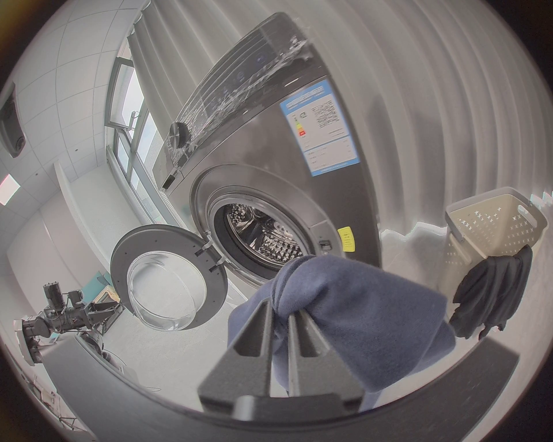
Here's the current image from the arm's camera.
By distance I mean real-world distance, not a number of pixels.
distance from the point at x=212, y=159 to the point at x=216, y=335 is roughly 35.9 inches
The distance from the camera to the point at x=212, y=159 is 10.4 inches.
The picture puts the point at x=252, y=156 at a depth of 8.9 inches.
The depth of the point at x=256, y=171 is 9.7 inches.
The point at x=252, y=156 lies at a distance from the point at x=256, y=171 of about 1.1 inches.
